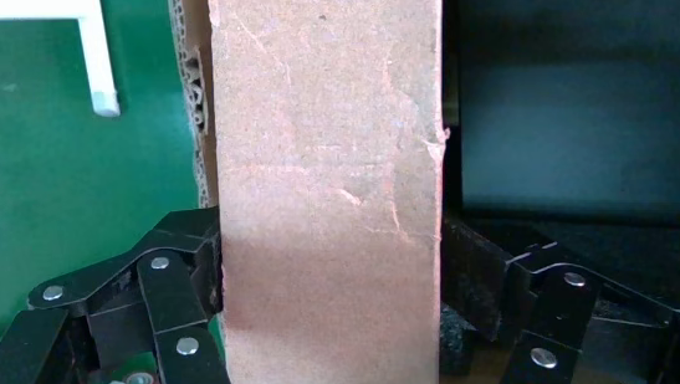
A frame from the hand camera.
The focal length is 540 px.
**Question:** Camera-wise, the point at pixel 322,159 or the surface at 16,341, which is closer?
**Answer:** Comparing the point at pixel 322,159 and the surface at 16,341, the smaller distance from the camera belongs to the surface at 16,341.

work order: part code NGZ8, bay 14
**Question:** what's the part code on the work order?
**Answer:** the part code is NGZ8.

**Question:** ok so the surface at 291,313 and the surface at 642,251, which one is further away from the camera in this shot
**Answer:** Of the surface at 291,313 and the surface at 642,251, the one farther from the camera is the surface at 642,251.

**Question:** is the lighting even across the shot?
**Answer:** no, the right side is a lot darker than the left.

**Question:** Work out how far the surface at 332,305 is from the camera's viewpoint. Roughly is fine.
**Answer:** The distance between the camera and the surface at 332,305 comes out to 14 centimetres.

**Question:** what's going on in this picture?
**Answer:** a black two-fingered gripper is positioned around a brown cardboard piece, with a green surface on the left and a dark, black area on the right.

